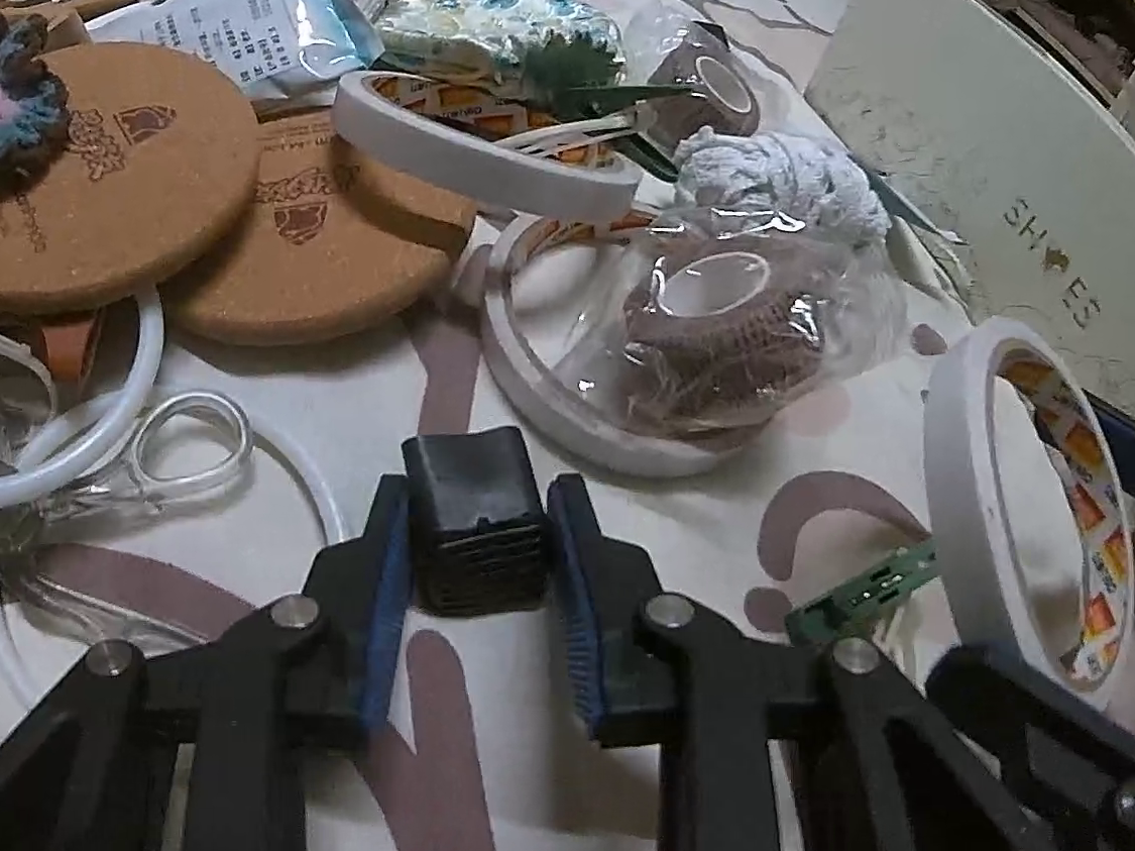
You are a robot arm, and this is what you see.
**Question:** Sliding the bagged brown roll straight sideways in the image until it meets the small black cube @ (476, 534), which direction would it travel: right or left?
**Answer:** left

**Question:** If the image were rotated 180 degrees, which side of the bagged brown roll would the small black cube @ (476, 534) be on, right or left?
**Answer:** right

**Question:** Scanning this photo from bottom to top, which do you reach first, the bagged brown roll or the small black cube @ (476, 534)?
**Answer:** the small black cube

